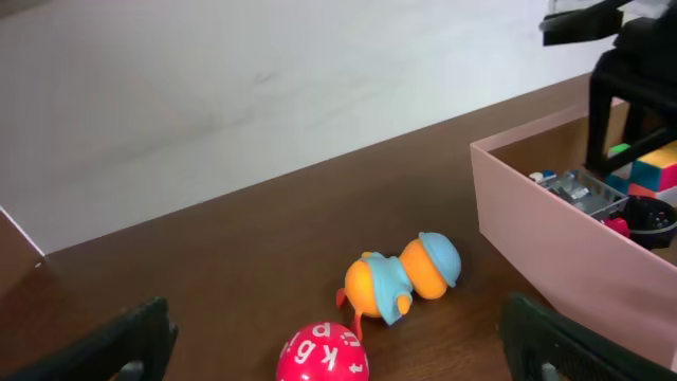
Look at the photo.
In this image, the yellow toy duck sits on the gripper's right.
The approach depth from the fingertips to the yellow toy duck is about 155 mm.
